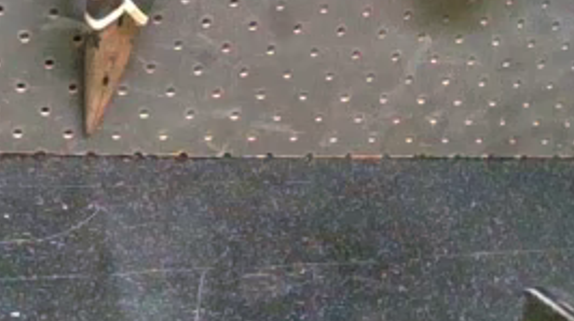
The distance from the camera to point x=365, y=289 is 34.6 cm.
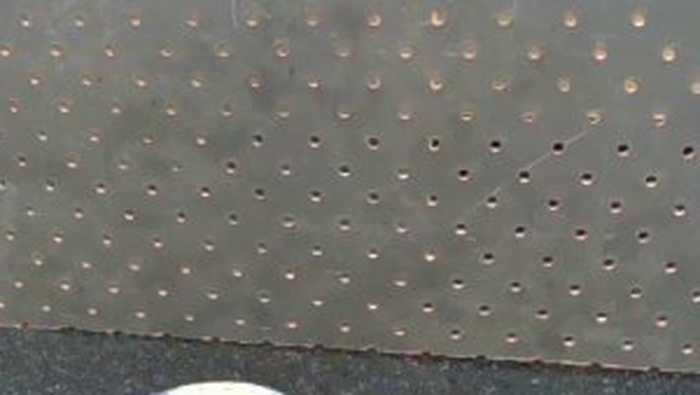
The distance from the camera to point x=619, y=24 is 29.8 cm.
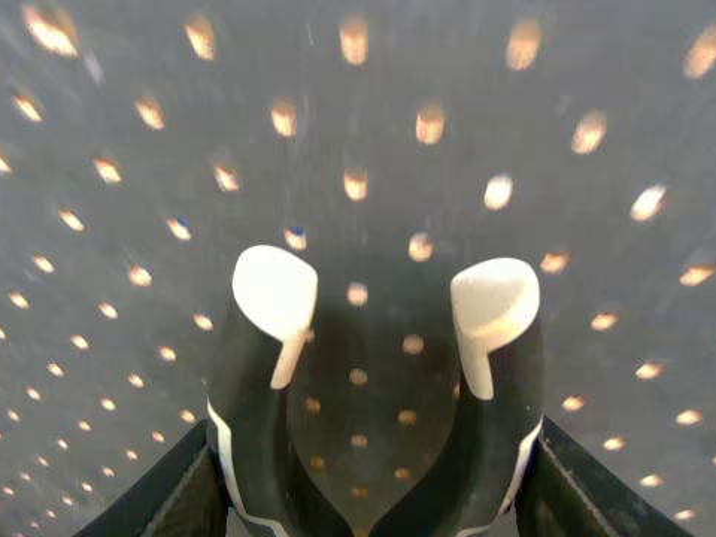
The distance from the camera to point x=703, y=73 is 7.4 cm.
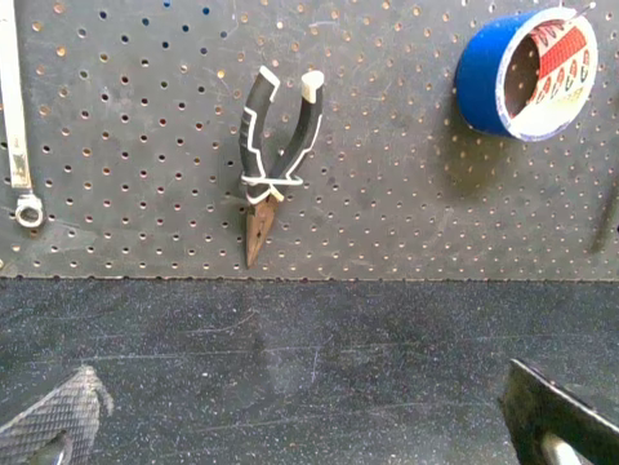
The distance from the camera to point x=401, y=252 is 40.7 cm.
